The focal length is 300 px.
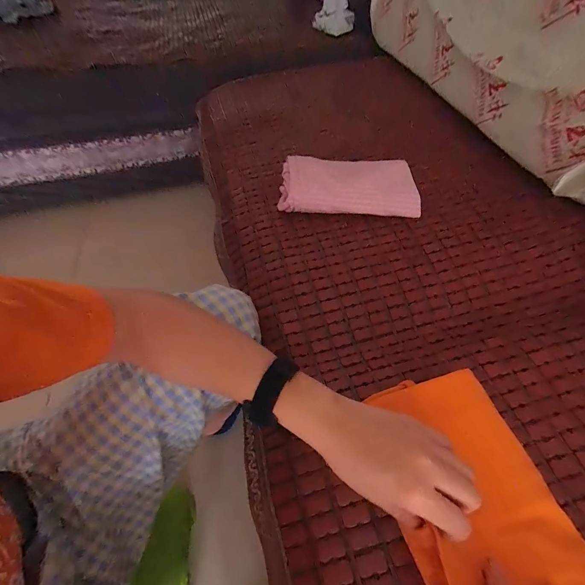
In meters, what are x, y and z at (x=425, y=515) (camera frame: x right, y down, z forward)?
(0.097, 0.163, 0.217)

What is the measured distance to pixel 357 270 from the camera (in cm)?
47.7

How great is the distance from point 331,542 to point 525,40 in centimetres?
85.2

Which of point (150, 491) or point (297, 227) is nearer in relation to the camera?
point (150, 491)

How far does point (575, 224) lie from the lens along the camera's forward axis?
50.3 centimetres

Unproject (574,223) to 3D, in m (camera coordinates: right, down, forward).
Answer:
(0.478, -0.118, 0.504)

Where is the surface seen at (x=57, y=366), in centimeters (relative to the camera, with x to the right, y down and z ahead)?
(-19.2, 6.0, 24.3)

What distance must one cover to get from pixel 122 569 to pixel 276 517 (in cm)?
25.0

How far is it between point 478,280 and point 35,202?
1.414 metres

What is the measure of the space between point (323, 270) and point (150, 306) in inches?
10.36

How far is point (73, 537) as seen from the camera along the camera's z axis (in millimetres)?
344

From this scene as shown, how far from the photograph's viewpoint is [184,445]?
1.373ft

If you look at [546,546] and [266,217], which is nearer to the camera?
[546,546]

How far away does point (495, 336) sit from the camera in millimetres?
417

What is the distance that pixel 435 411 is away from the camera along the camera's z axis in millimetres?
312

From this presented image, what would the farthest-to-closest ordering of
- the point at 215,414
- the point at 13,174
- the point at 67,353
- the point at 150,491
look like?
the point at 13,174 > the point at 215,414 > the point at 150,491 > the point at 67,353

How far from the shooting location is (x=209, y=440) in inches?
29.92

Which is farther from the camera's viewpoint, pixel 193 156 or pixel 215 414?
pixel 193 156

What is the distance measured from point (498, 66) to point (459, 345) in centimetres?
57.5

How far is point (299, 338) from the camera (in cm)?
44.2

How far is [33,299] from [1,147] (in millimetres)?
1088

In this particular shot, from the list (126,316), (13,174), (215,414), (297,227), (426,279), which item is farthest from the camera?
(13,174)

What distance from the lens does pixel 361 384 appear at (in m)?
0.384
